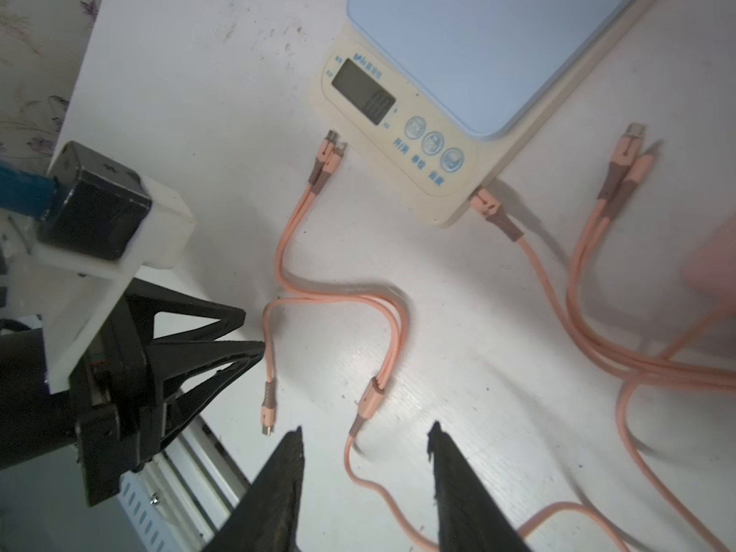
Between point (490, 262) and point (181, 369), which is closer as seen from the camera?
point (181, 369)

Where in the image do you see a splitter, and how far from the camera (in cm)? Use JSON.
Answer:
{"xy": [371, 398], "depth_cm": 20.3}

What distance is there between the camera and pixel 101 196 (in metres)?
0.107

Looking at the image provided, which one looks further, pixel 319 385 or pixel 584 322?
pixel 319 385

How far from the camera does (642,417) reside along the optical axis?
155 millimetres

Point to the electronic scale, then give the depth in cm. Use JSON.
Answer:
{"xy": [491, 56], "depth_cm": 15.3}

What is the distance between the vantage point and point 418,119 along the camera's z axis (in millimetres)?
179

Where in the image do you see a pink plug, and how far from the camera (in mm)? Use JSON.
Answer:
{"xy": [489, 207], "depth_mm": 167}

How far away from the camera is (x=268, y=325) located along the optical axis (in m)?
0.248

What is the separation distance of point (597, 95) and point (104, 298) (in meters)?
0.251

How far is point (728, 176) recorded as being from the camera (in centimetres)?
14.4

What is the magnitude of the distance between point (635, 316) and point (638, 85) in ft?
0.354

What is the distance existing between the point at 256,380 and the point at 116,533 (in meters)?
0.255

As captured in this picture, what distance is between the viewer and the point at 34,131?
409 millimetres

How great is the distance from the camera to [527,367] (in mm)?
175

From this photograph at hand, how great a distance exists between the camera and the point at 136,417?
0.503 ft

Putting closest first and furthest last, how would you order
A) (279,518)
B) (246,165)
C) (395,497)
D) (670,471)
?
1. (279,518)
2. (670,471)
3. (395,497)
4. (246,165)

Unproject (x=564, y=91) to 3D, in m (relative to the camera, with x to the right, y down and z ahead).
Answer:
(0.099, -0.087, 0.158)

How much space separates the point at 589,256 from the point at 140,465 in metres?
0.261

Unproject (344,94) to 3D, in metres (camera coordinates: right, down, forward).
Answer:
(-0.015, -0.110, 0.200)
